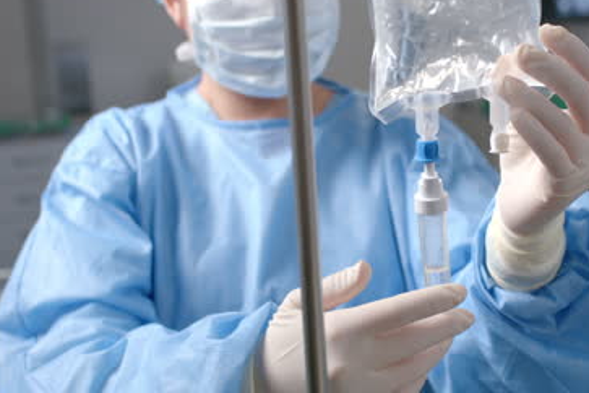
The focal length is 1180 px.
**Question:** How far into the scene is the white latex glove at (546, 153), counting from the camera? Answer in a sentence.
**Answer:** From the viewpoint of this photo, the white latex glove at (546, 153) is 82.4 cm away.

